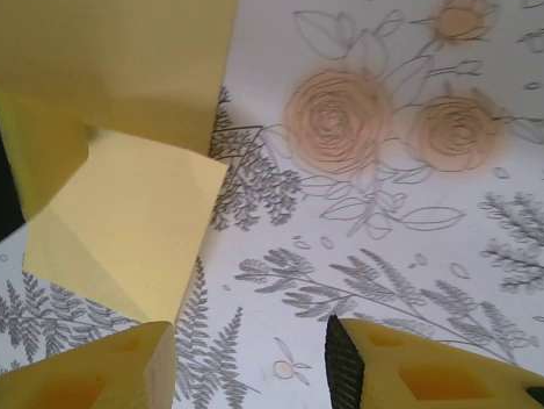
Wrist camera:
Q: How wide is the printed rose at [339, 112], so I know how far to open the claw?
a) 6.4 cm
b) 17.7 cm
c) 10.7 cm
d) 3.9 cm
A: d
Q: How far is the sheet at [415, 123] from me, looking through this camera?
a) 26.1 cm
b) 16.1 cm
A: b
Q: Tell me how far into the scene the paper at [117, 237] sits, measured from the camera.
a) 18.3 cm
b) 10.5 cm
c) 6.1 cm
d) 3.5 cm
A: a
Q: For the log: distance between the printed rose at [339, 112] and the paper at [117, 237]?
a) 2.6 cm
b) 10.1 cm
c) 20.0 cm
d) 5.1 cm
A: b
